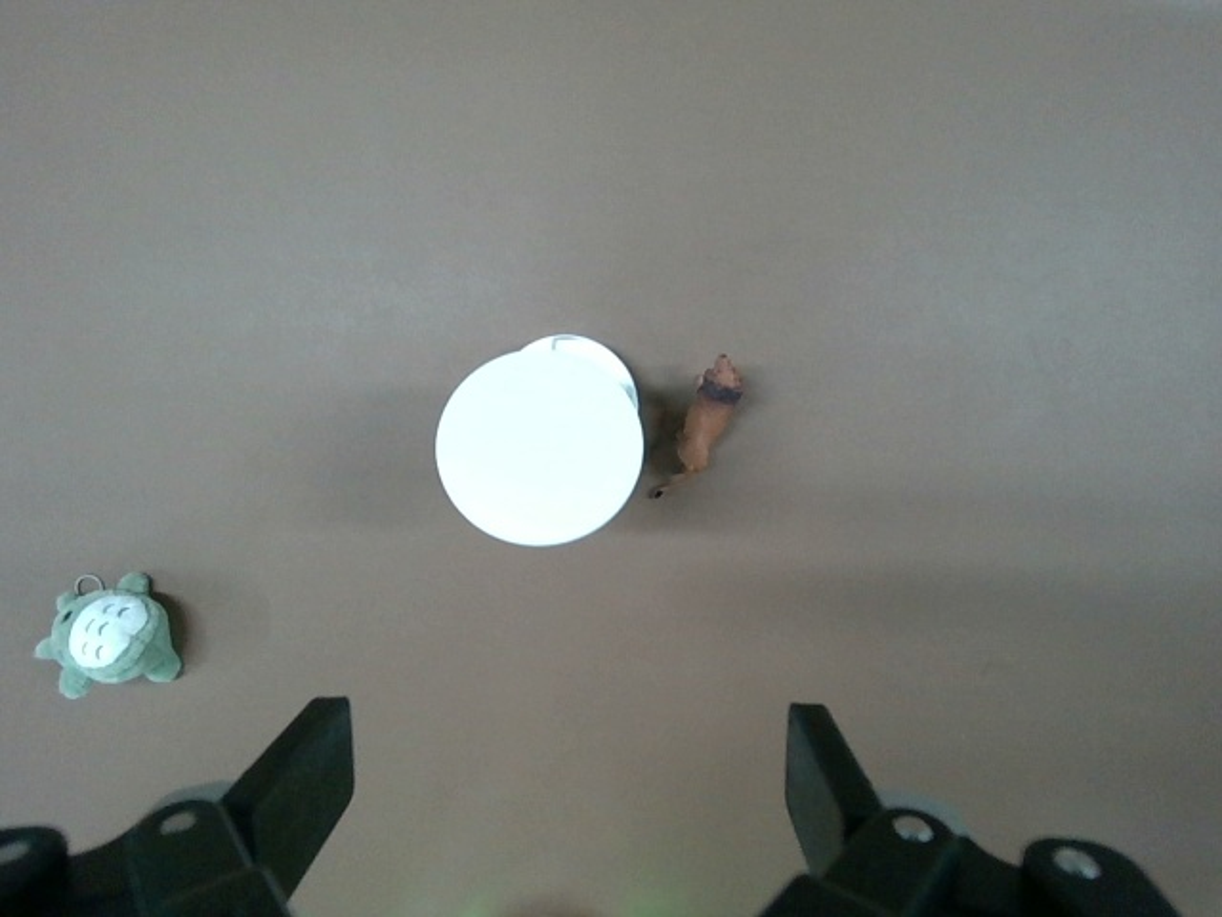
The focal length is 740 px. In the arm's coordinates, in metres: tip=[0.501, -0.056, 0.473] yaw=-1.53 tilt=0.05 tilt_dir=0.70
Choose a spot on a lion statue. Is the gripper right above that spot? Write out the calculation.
Lion statue: at (705, 425)
Spot straight below the gripper: (621, 509)
Error right in the image ≈ 0.068 m
Error up in the image ≈ 0.071 m
Image right, in the arm's axes = (cos(yaw), sin(yaw)) = (cos(-1.53), sin(-1.53)) = (0.041, -0.999)
Image up, in the arm's axes = (-sin(yaw), cos(yaw)) = (0.999, 0.041)
Move = error right × image right + error up × image up = 0.068 × (0.041, -0.999) + 0.071 × (0.999, 0.041) = (0.074, -0.065) m
Goal = tip + move = (0.501, -0.056) + (0.074, -0.065) = (0.575, -0.121) m
Length of the move = √(0.074² + (-0.065)²) = 0.098 m
Lined up (within 0.02 m)? 0.098 ≥ 0.02, so no
